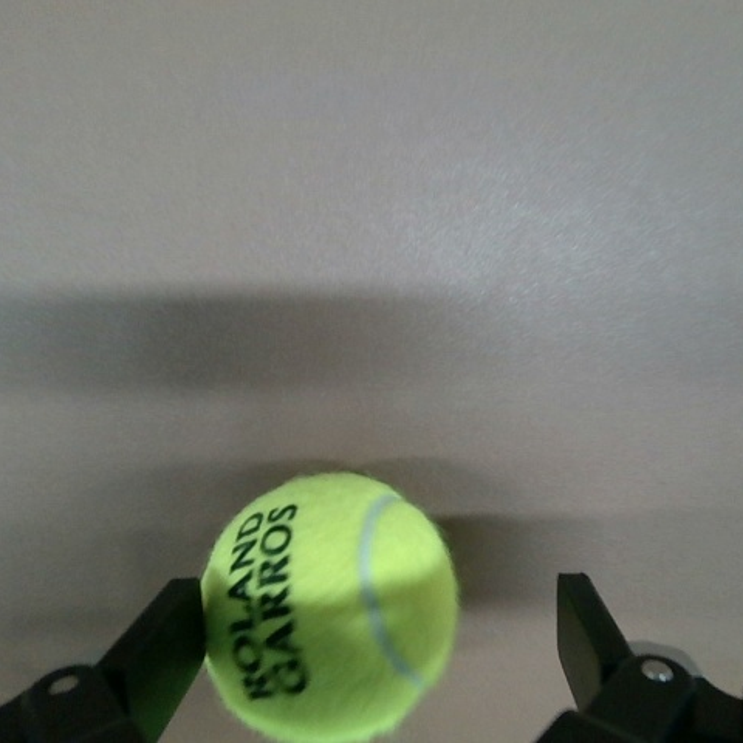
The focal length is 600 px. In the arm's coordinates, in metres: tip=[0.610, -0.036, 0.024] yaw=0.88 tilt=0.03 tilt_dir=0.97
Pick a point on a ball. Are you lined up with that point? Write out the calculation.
Ball: pixel (330, 592)
Spot straight below the gripper: (382, 592)
Gap right in the picture ≈ -0.010 m
Gap up in the picture ≈ 0.014 m
Picture right, in the arm's axes = (cos(yaw), sin(yaw)) = (cos(0.88), sin(0.88)) = (0.637, 0.771)
Picture up, in the arm's axes = (-sin(yaw), cos(yaw)) = (-0.771, 0.637)
Move = gap right × picture right + gap up × picture up = -0.010 × (0.637, 0.771) + 0.014 × (-0.771, 0.637) = (-0.017, 0.001) m
Goal = tip + move = (0.610, -0.036) + (-0.017, 0.001) = (0.593, -0.035) m
Length of the move = √((-0.017)² + 0.001²) = 0.017 m
Lined up (within 0.02 m)? 0.017 < 0.02, so yes
